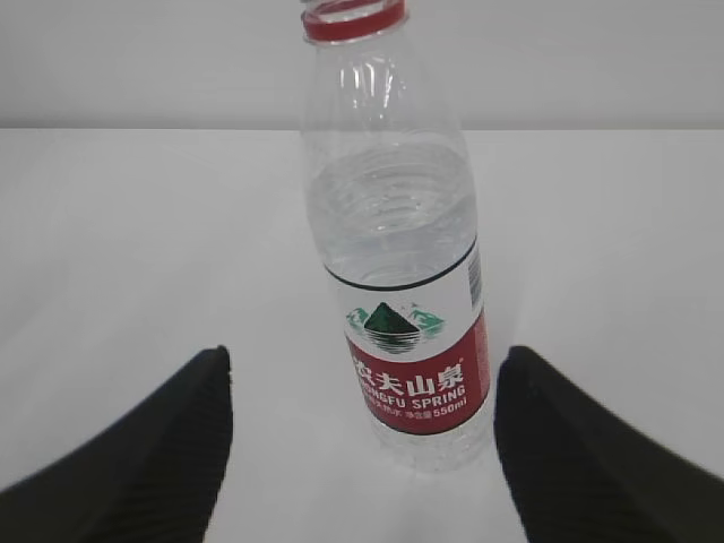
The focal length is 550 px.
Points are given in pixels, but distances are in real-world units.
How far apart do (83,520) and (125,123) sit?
2.394 ft

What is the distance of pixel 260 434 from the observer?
12.37 inches

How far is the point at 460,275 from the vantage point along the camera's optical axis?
0.208 m

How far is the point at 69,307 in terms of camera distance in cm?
44.4

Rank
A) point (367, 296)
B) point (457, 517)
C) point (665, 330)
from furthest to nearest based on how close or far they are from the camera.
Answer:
1. point (665, 330)
2. point (457, 517)
3. point (367, 296)

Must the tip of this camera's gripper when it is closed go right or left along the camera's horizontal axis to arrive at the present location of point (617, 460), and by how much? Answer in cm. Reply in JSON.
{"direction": "right", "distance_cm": 3.5}

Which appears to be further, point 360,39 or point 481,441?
point 481,441

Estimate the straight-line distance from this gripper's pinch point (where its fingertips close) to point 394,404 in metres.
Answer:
0.133

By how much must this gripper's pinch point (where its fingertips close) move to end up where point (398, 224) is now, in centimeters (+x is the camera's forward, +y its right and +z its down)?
(7.3, 1.3, -3.5)

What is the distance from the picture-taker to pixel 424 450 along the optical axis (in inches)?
10.47

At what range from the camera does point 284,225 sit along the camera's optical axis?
472mm

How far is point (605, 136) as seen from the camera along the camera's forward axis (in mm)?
480

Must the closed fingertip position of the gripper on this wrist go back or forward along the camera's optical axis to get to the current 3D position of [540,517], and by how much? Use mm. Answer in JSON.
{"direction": "back", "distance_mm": 25}

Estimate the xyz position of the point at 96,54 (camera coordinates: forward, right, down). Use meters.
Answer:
(0.650, -0.311, -0.228)

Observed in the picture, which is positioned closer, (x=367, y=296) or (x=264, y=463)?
(x=367, y=296)

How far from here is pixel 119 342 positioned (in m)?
0.398

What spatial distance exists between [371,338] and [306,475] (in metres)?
0.110

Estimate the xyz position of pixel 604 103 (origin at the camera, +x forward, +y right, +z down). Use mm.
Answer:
(484, 208, -128)

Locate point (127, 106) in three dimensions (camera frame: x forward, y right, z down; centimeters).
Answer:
(68.9, -29.2, -17.8)

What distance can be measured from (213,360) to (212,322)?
29.8 cm

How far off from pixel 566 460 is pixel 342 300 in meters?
0.142

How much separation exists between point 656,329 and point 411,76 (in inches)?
12.55

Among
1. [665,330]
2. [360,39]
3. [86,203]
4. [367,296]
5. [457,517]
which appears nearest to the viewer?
[360,39]

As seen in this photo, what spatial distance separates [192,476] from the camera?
96 mm

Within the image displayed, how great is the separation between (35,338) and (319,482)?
26.8 cm

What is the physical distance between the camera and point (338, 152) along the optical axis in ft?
0.620

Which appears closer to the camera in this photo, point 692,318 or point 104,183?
point 692,318
